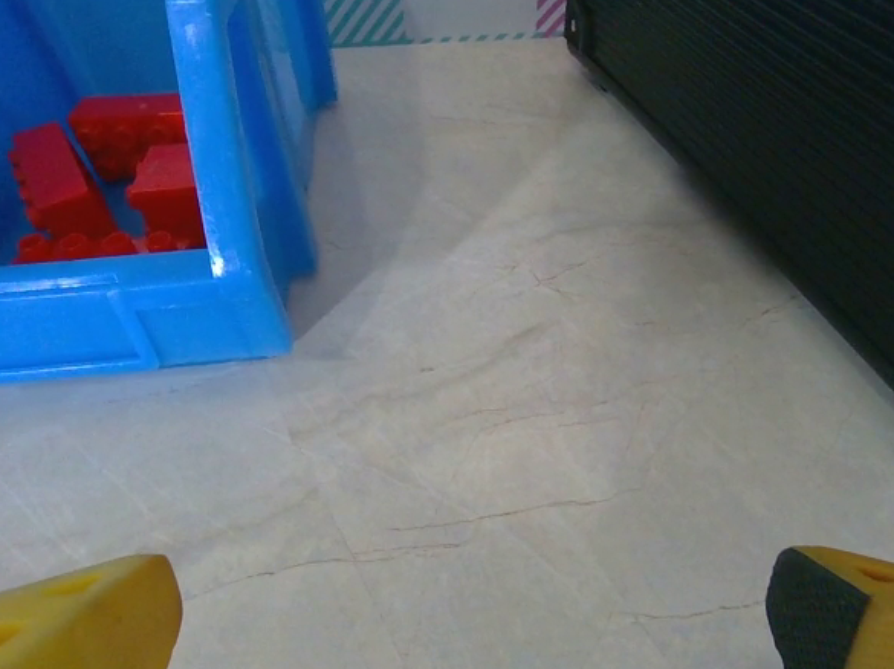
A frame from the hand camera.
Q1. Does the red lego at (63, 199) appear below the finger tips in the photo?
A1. No.

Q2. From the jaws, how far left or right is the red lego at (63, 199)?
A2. Roughly 15cm left.

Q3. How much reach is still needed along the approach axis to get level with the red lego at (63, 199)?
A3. 16cm.

